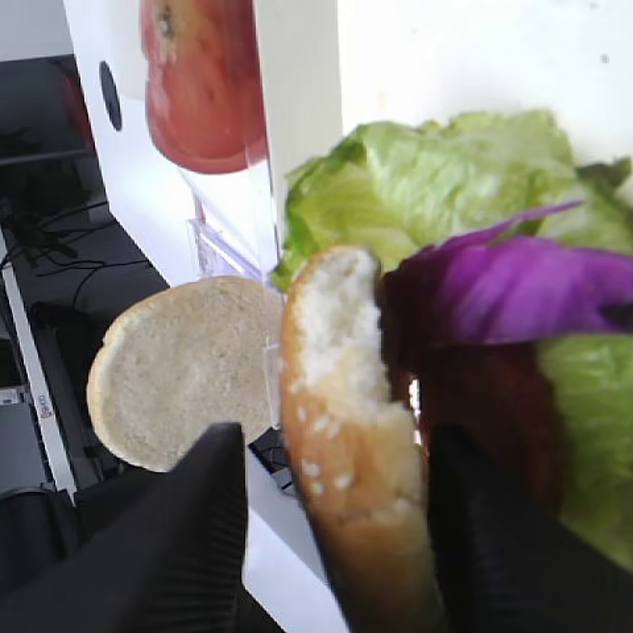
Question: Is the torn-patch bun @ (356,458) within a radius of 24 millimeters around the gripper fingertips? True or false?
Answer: false

